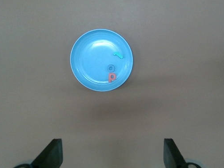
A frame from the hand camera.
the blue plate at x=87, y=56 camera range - 22.2 inches
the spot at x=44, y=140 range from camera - 25.3 inches
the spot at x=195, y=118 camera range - 23.7 inches
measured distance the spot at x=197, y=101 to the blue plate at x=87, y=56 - 16.0 inches
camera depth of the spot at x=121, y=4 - 20.8 inches
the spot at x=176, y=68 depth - 22.2 inches
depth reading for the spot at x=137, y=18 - 21.0 inches
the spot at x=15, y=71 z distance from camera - 23.2 inches
